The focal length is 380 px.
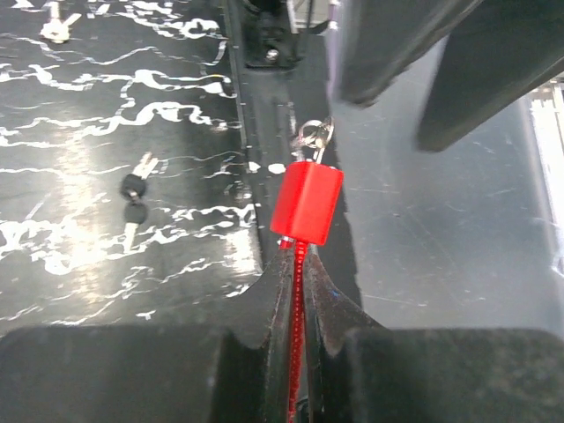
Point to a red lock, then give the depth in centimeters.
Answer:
(307, 203), 14.4 centimeters

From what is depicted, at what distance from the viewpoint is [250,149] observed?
1.529 ft

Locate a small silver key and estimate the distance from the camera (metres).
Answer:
(145,166), 0.427 metres

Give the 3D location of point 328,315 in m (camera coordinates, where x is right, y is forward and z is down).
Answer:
(0.010, 0.084, 0.023)

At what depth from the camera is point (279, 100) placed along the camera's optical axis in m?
0.486

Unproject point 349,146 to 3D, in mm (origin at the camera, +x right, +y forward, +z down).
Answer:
(91, 507, -86)

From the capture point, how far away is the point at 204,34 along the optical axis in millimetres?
468

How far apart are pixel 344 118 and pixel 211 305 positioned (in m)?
0.292

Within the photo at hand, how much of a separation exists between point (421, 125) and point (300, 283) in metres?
0.095

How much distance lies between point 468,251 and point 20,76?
59.4cm

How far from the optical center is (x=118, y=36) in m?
0.437

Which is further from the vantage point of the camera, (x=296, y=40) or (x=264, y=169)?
(x=296, y=40)

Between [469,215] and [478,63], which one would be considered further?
[469,215]

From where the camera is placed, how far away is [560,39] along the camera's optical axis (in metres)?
0.135

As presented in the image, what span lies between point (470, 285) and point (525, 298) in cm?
11.4

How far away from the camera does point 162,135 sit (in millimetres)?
437

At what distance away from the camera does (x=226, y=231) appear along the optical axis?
1.457 feet

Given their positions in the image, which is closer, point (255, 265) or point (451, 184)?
point (255, 265)

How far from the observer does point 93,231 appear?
0.403m
